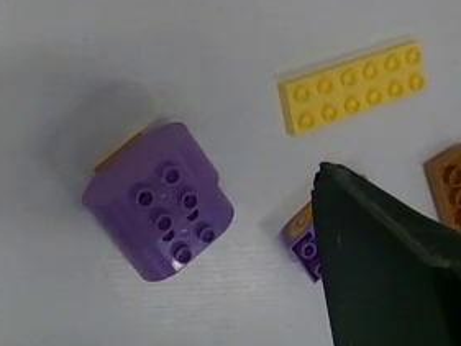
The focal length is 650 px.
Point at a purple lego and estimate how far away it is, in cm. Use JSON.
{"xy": [156, 197], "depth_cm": 29.8}
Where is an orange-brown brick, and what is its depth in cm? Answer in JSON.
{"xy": [455, 181], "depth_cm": 41.4}
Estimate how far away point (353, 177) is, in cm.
12.9
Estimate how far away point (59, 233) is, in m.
0.335
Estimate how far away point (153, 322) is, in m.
0.362
